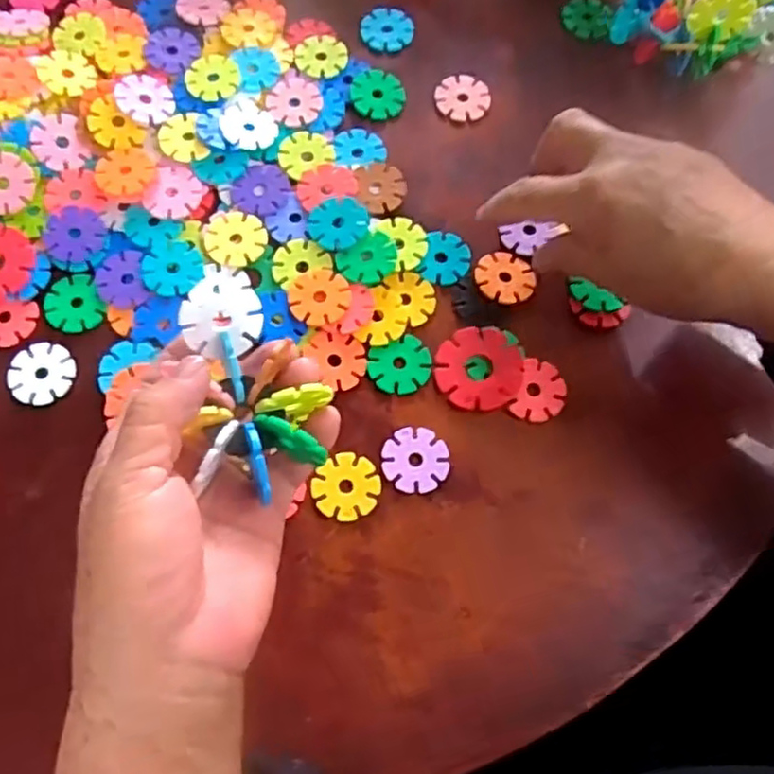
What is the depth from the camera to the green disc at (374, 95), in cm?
41.4
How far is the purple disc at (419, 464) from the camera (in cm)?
34.1
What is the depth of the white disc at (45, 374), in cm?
35.0
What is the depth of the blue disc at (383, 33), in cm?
43.4
